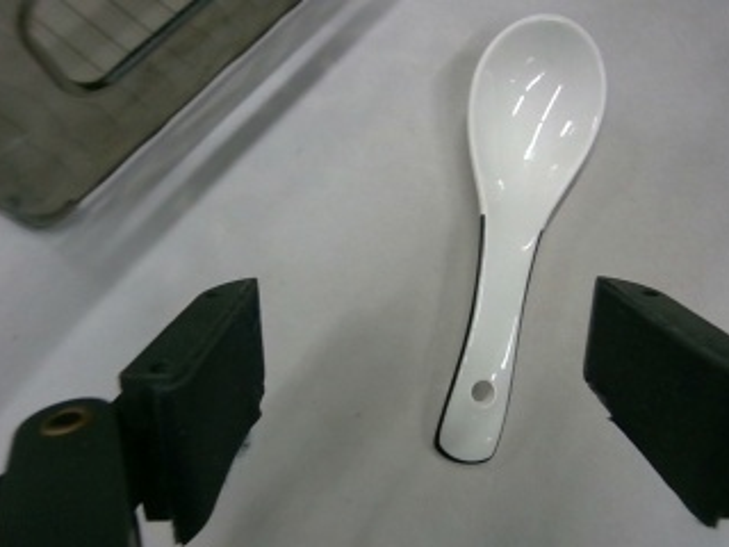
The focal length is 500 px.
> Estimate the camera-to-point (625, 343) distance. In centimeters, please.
8.5cm.
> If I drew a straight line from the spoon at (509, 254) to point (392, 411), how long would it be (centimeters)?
5.9cm.
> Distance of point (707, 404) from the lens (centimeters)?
6.8cm.
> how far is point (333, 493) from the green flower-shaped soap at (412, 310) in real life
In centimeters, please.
Can't see any green flower-shaped soap.
